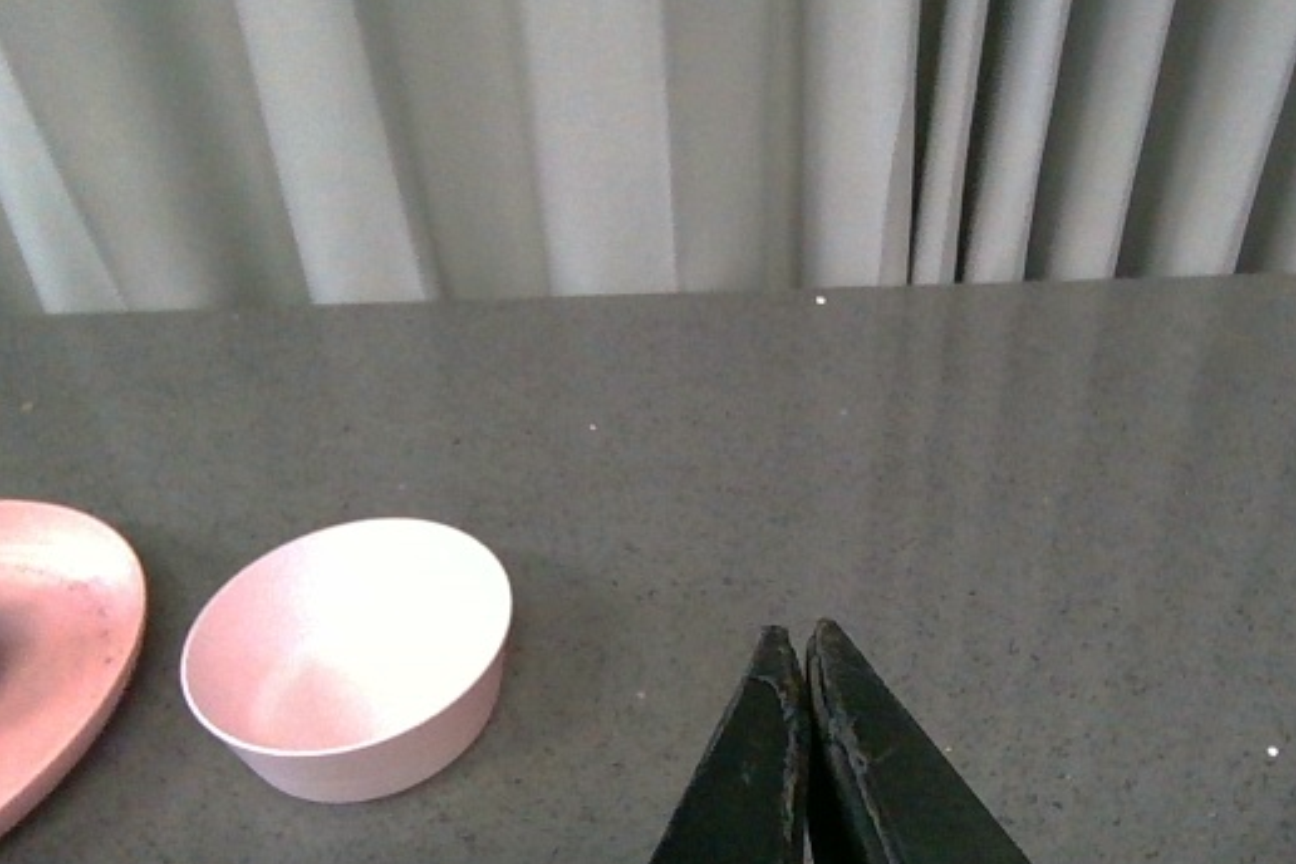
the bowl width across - 12 centimeters
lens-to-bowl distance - 41 centimeters
